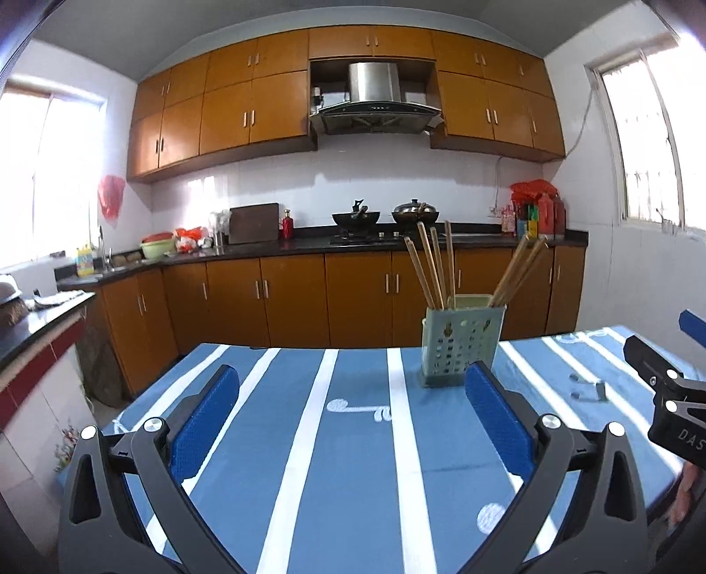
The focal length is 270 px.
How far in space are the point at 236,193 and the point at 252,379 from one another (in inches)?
74.57

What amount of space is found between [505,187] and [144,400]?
2.499 m

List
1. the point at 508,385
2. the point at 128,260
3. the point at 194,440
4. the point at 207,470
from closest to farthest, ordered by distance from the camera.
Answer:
the point at 194,440 → the point at 207,470 → the point at 508,385 → the point at 128,260

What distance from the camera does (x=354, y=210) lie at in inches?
64.33

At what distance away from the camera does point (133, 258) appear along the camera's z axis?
164.8 centimetres

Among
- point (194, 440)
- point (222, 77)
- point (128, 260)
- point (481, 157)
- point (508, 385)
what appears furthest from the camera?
point (481, 157)

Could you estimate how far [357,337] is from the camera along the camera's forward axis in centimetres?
161.0

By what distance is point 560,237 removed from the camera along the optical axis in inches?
64.95

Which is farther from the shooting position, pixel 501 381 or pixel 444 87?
pixel 444 87

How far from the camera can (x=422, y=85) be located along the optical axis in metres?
1.726

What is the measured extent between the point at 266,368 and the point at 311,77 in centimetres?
202.5

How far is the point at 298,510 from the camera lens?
204mm

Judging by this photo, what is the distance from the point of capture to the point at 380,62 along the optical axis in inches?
56.18

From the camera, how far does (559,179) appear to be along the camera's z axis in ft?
5.426

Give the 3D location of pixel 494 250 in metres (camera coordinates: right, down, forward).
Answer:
(0.864, -0.218, 1.485)

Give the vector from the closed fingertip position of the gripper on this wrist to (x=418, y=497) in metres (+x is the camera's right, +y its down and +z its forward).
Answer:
(0.069, 0.186, 0.085)

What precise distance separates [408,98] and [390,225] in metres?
1.084

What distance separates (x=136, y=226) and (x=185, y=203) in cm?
51.0

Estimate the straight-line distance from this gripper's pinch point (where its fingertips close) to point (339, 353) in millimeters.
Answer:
441

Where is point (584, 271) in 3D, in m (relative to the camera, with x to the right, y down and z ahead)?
(1.748, -0.112, 1.496)

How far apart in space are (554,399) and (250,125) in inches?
77.86

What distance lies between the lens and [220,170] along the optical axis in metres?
1.901

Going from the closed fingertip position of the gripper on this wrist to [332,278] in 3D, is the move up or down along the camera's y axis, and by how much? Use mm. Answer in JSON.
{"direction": "up", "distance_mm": 81}

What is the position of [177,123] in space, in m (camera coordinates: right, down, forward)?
(-1.311, -1.220, 1.450)

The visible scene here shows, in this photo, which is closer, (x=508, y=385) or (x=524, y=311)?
(x=508, y=385)

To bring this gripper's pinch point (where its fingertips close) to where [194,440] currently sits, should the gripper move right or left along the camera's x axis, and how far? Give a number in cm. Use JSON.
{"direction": "left", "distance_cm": 5.2}

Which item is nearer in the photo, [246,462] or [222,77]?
[246,462]
